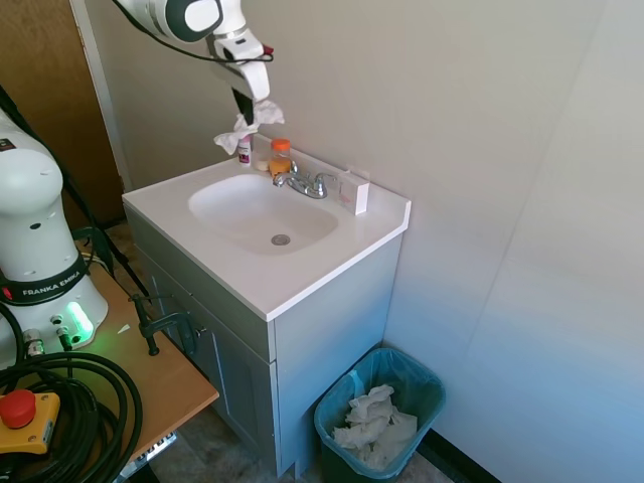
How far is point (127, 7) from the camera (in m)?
0.71
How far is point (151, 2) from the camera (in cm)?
66.6
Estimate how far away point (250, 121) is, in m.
0.92
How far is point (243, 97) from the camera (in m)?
0.87
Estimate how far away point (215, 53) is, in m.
0.79
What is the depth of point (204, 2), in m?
0.67
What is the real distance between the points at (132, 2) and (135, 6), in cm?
0.8
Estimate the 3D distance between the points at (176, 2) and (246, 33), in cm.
15.1
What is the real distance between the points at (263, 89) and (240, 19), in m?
0.13
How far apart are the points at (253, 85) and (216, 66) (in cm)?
17.4
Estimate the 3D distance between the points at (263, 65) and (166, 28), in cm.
18.0
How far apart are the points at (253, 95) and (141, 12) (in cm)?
23.3
